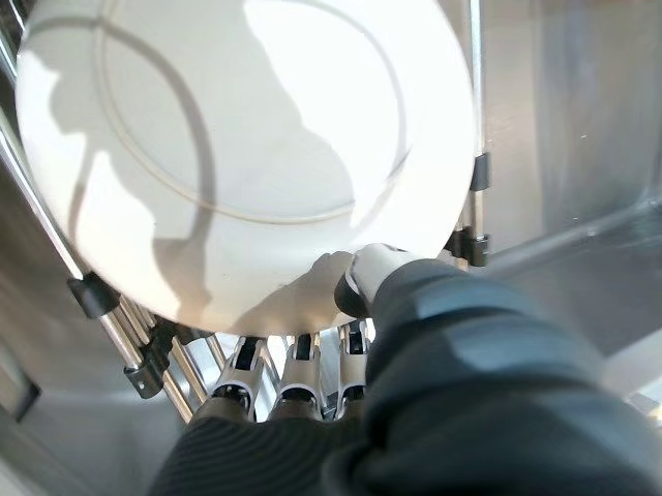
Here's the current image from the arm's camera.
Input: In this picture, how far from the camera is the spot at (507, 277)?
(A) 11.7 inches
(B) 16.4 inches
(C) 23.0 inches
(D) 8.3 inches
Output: B
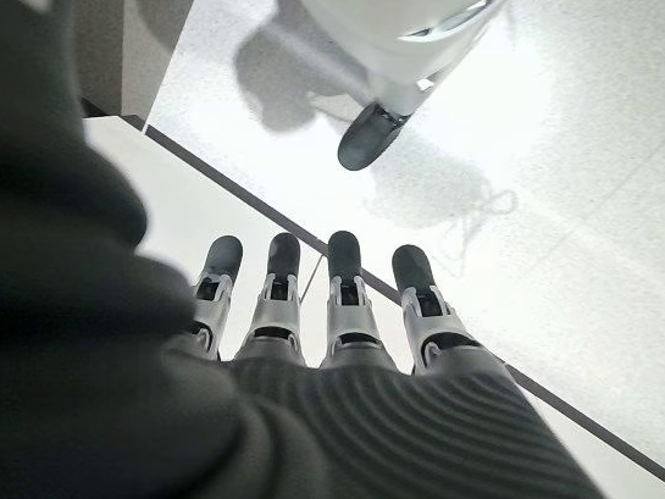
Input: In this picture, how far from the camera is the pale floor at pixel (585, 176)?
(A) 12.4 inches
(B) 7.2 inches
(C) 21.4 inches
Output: C
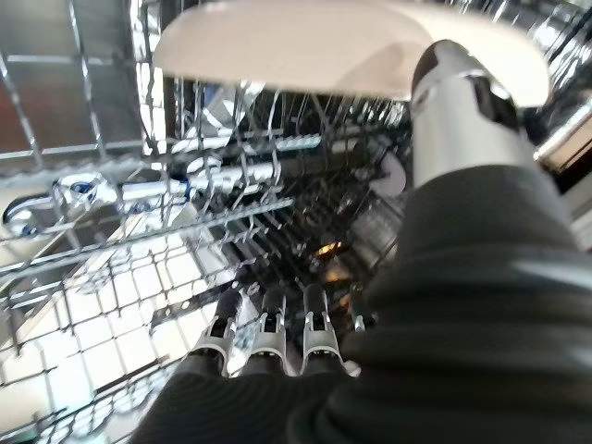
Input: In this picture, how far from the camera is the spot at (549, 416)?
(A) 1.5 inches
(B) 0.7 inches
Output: A
